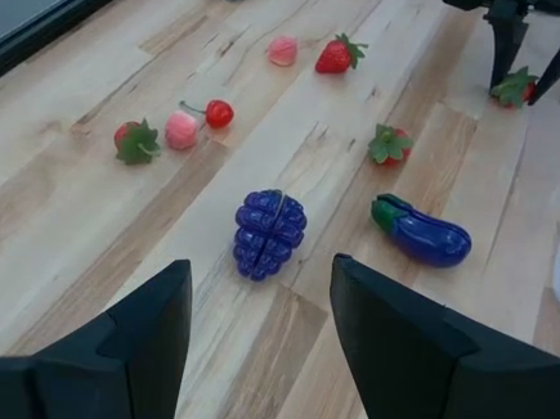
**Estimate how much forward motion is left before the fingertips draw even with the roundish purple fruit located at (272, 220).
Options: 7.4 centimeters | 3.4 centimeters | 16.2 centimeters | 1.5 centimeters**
16.2 centimeters

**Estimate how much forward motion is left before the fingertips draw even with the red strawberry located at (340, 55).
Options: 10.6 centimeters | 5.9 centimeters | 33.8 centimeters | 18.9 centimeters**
33.8 centimeters

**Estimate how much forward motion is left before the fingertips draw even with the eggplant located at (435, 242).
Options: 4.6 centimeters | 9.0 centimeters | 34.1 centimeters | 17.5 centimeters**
17.5 centimeters

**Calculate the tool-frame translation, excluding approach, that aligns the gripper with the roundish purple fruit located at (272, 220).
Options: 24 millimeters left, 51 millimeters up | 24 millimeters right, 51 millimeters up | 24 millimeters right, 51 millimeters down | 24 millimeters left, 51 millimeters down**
24 millimeters right, 51 millimeters down

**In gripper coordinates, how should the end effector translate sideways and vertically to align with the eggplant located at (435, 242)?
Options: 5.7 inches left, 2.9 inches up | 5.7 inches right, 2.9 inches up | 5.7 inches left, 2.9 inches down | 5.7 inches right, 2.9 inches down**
5.7 inches right, 2.9 inches down

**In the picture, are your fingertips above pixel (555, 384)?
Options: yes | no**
yes

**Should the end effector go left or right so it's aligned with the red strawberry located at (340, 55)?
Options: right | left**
right

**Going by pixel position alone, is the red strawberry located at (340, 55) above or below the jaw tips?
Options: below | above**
above

